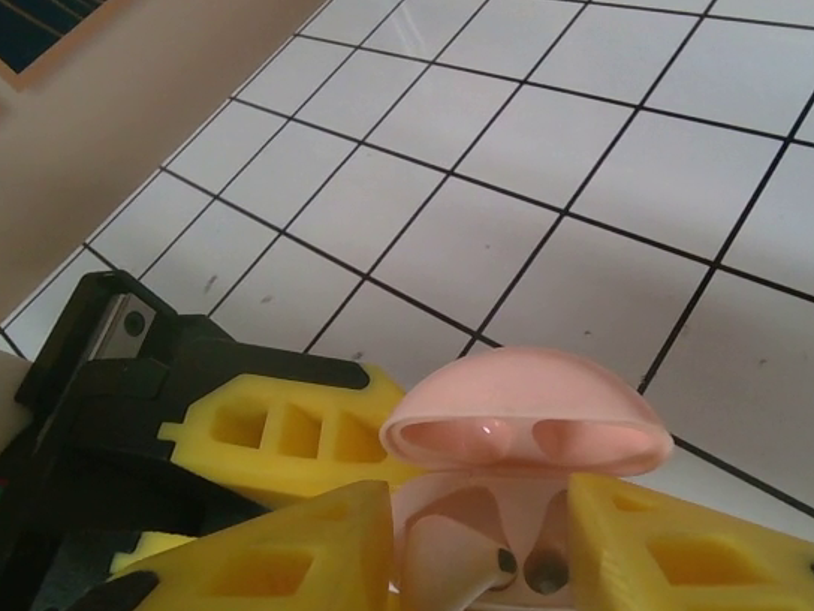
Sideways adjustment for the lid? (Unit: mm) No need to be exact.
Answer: 5 millimetres right
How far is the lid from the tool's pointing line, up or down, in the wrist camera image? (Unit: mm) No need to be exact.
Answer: 19 millimetres up
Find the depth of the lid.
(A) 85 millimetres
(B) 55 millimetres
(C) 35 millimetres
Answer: A
